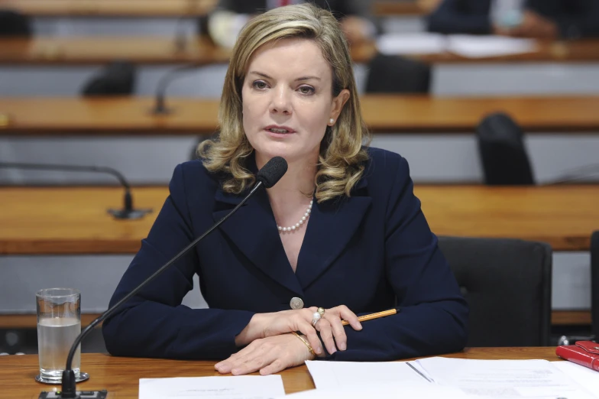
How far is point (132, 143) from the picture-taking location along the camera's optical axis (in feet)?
25.5

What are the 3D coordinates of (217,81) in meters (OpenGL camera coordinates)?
(-0.47, 0.68, -10.00)

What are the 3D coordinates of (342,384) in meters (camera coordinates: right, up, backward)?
(0.07, -0.31, -2.89)

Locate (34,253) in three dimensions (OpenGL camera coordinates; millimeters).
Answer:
(-720, -146, -4742)

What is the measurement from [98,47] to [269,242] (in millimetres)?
7813

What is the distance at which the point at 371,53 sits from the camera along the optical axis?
10.4 meters

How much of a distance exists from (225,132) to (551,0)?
29.7 feet

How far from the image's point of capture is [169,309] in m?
3.43

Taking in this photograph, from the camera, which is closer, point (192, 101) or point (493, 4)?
point (192, 101)

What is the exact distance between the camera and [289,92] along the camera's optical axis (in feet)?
11.8

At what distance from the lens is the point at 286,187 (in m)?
3.86

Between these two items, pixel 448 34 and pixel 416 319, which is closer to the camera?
pixel 416 319

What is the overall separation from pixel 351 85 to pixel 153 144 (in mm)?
4038

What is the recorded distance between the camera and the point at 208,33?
40.1 ft

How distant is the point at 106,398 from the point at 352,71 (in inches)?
49.5

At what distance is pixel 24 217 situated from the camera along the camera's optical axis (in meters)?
5.20

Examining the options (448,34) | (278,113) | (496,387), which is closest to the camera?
(496,387)

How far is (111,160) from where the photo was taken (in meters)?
7.86

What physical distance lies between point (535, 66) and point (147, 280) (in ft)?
23.5

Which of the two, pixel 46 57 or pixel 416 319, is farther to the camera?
pixel 46 57

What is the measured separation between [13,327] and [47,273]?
0.18 metres

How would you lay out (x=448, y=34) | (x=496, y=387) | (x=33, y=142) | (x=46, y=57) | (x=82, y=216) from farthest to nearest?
(x=448, y=34) > (x=46, y=57) > (x=33, y=142) > (x=82, y=216) > (x=496, y=387)

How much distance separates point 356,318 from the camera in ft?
11.0
